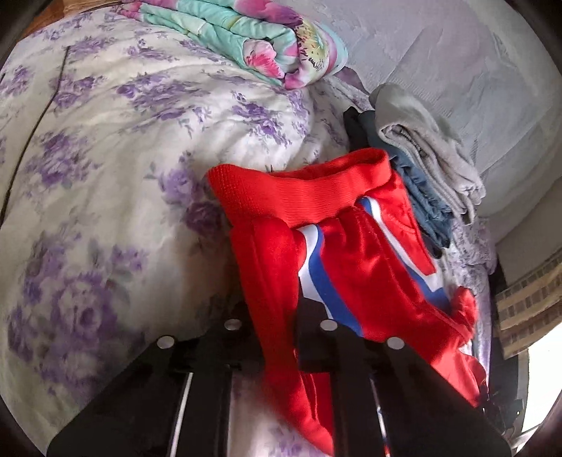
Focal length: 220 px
quick check: the ribbed waistband at (299, 190) or the flowered bedspread at (105, 168) closer to cam?
A) the flowered bedspread
B) the ribbed waistband
A)
What's the camera's distance to the spot at (239, 197)?
A) 4.4 centimetres
B) 9.3 centimetres
B)
How far is the spot at (315, 92) located from the flowered bedspread at (105, 168)?
A) 85.8 centimetres
B) 130.3 centimetres
C) 37.2 centimetres
D) 56.5 centimetres
C)
The spot at (433, 187) is it farther from camera than the spot at (315, 92)?
A) Yes
B) No
B)
Report the depth value at the spot at (284, 248).
A) 8.7 centimetres
B) 15.0 centimetres
A)
